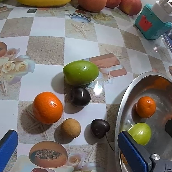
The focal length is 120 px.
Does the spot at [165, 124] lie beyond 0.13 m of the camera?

Yes.

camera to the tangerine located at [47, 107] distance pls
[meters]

0.128 m.

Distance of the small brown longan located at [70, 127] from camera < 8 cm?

No.

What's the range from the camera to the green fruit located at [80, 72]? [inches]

6.3 in.

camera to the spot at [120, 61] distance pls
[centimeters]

23.1 cm.

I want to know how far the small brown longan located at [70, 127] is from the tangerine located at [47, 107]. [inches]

1.5 in.

